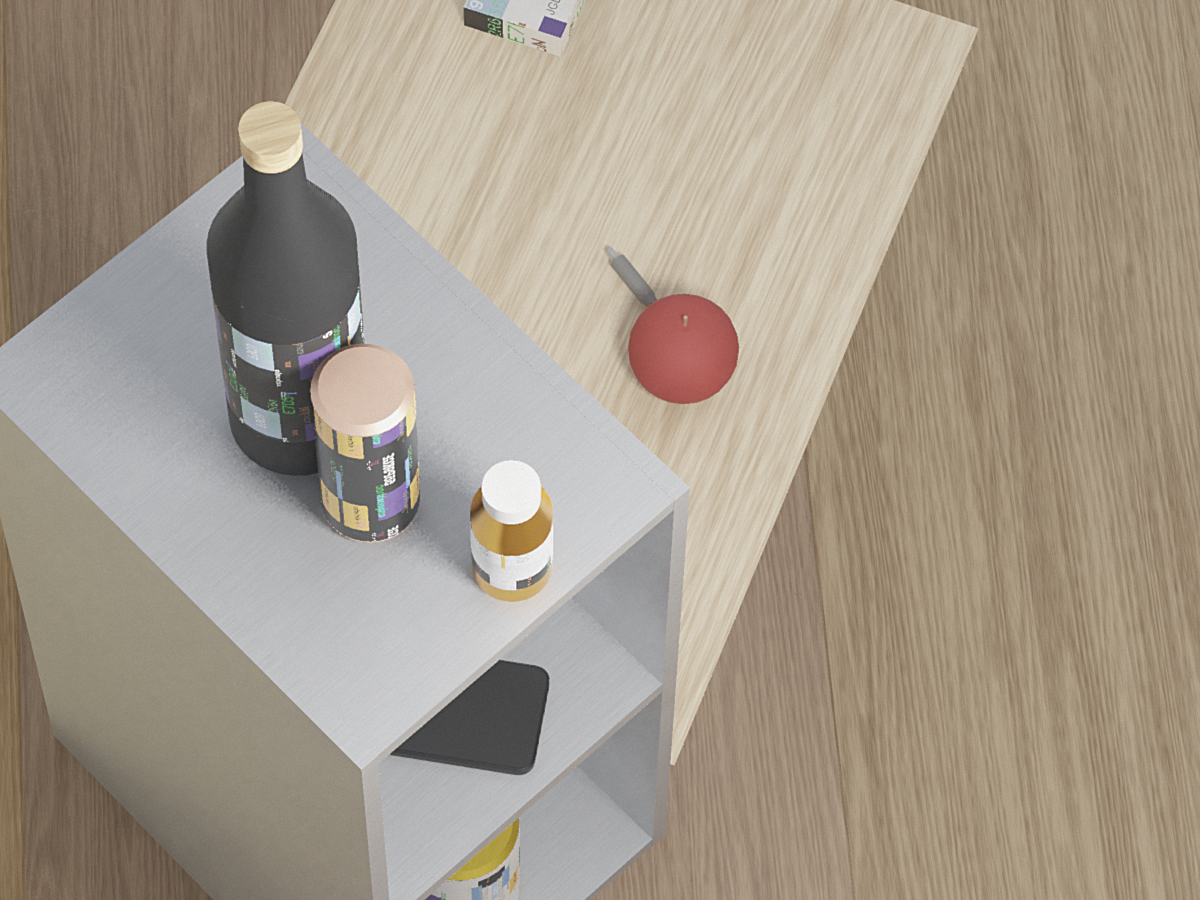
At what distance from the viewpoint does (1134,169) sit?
3.819m

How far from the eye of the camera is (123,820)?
112.88 inches

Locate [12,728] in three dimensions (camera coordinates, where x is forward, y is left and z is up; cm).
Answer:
(357.6, 46.7, -22.1)

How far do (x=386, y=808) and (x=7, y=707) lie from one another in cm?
104.7

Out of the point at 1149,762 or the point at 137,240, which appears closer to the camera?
the point at 137,240

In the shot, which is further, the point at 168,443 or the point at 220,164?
the point at 220,164

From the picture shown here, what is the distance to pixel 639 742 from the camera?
2.741 metres

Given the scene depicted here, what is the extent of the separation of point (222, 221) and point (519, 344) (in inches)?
10.15

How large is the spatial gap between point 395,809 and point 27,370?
0.351 metres

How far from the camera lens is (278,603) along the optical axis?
2.384 metres

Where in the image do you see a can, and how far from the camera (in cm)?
[366, 442], 229.0 cm

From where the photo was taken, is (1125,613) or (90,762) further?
(1125,613)

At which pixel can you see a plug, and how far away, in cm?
[631, 277], 303.4 cm

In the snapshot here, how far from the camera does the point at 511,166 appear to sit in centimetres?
308.5

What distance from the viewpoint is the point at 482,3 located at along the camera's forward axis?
3.113m

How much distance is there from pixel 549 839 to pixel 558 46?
58.7 centimetres

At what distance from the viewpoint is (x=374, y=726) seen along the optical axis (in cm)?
235.3

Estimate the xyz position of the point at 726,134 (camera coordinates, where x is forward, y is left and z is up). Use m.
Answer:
(3.098, -0.087, 0.217)

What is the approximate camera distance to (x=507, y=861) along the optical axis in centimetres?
273.9
